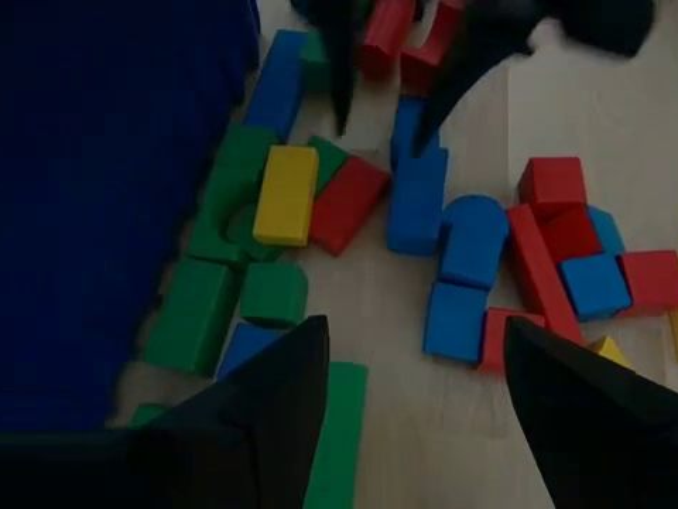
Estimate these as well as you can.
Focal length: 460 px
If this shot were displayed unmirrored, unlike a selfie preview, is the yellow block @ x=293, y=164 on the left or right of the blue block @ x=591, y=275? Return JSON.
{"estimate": "left"}
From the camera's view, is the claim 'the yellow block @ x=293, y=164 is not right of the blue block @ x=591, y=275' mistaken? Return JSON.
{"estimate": "no"}
